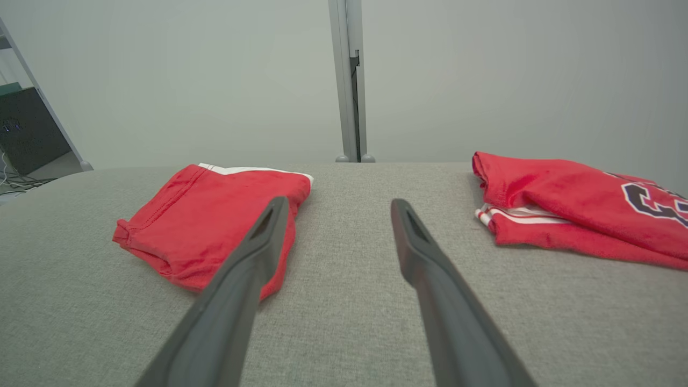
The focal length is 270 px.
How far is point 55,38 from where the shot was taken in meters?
0.700

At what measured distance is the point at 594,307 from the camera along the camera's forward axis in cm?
18.3

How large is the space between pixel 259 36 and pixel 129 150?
625mm

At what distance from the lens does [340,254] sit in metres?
0.245

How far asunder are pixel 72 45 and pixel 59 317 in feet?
2.903

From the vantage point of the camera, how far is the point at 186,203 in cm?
26.8

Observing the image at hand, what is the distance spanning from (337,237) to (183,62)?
69.7 cm

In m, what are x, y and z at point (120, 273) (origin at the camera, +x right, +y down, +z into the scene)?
(-0.217, 0.083, 0.248)

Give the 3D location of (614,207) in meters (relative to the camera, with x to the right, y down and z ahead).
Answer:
(0.257, 0.018, 0.239)

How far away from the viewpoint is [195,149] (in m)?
0.815

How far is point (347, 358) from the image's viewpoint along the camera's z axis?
16.9cm

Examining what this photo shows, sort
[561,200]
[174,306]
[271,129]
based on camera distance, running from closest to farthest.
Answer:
[174,306] → [561,200] → [271,129]

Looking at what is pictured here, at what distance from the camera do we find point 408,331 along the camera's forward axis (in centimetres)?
18.0

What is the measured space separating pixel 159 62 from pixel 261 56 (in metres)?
0.297

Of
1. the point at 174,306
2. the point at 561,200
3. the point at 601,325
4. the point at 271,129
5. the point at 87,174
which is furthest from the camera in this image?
the point at 271,129

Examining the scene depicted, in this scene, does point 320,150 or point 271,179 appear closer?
point 271,179

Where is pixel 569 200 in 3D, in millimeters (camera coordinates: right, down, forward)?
(215, 12, 243)

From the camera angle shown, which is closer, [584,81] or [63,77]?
[584,81]

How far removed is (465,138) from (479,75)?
5.82 inches

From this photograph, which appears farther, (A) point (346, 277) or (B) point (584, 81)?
(B) point (584, 81)

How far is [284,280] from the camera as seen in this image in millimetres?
224

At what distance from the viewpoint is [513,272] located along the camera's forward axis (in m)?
0.214

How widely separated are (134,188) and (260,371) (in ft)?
1.318
